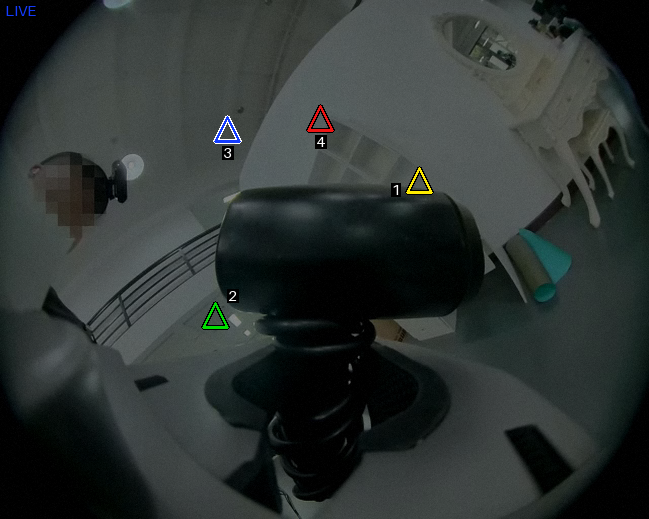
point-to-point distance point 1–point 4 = 111.2 centimetres
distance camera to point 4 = 118.8 centimetres
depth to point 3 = 283.4 centimetres
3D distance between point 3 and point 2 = 468.4 centimetres
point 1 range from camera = 107.5 centimetres
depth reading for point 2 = 306.4 centimetres
